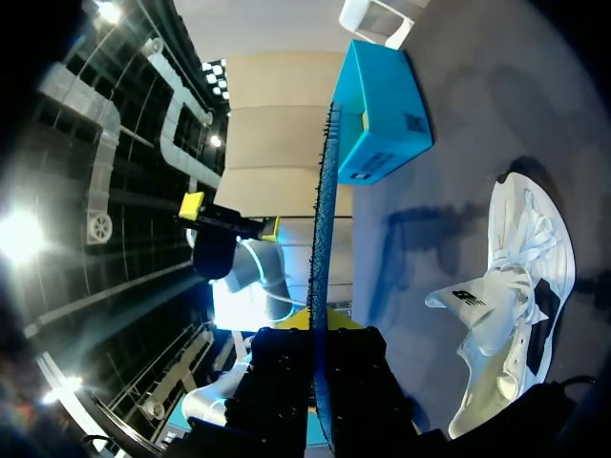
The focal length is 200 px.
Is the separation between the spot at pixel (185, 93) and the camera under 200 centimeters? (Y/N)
N
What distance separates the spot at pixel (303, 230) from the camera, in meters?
1.925 meters
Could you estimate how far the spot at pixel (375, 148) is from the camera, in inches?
14.4 inches
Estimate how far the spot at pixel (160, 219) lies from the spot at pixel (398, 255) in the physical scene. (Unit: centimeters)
537.6 centimeters
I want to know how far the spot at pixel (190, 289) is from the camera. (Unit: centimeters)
480.1 centimeters
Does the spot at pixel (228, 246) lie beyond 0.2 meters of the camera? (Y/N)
Y
